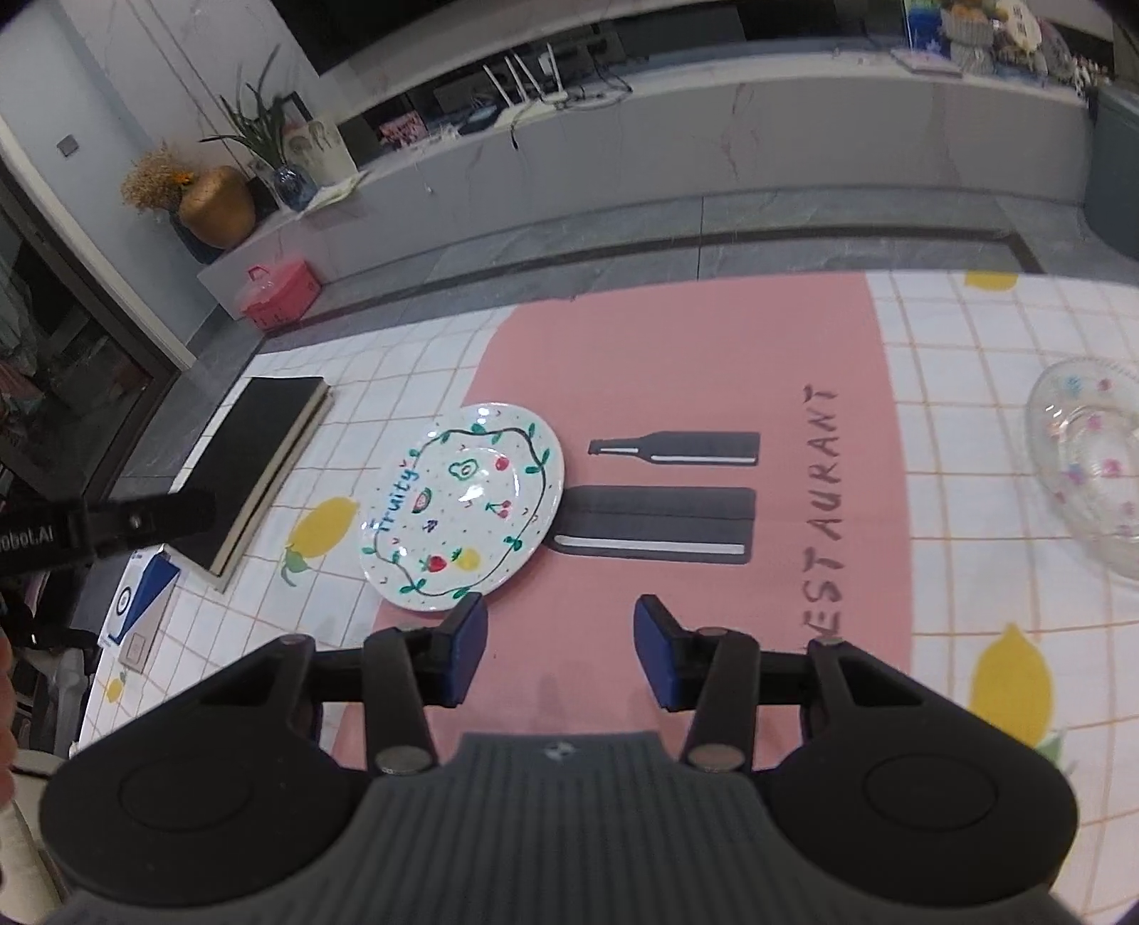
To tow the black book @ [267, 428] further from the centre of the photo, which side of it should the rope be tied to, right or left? left
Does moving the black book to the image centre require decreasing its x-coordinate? no
